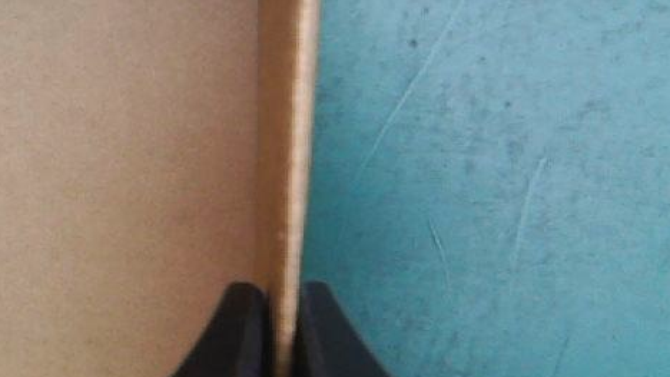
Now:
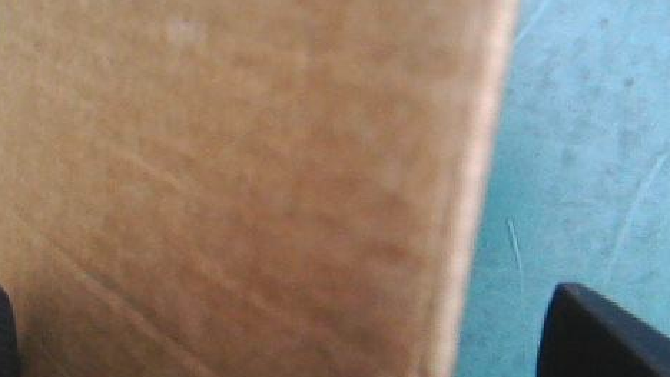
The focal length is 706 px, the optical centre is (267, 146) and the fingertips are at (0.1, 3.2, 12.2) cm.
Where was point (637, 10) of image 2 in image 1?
[506, 49]
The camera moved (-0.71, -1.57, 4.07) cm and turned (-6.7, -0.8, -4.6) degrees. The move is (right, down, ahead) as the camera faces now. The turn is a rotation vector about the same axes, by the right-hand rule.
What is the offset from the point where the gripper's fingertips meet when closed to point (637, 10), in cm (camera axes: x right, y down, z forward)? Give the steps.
Match in image 1: (506, 49)
Lens distortion: small
With the camera's turn undone = (506, 49) rotated by (6.7, 0.8, 4.6) degrees = (533, -17)
Shift in x = 533 - 637 = -104 px
Pixels from centre = 533 - 267 = 266 px
Depth = (focal length * move right - pixels from centre * move ahead) / shift = (706 * (-0.71) - 266 * 4.07) / (-104) = (-501.26 - 1082.62) / (-104) = -1583.88 / (-104) = 15.2 cm
Right of the camera = (x - centre x) * depth / focal length = (637 - 267) * 15.2 / 706 = 8.0 cm
Down from the camera = (y - centre y) * depth / focal length = (10 - 146) * 15.2 / 706 = -2.9 cm
Offset = (right, down, depth) - fingertips = (8.0, -2.9, 15.2) - (0.1, 3.2, 12.2) = (7.9, -6.1, 3.0) cm
Would the fingertips close on that exact spot? no
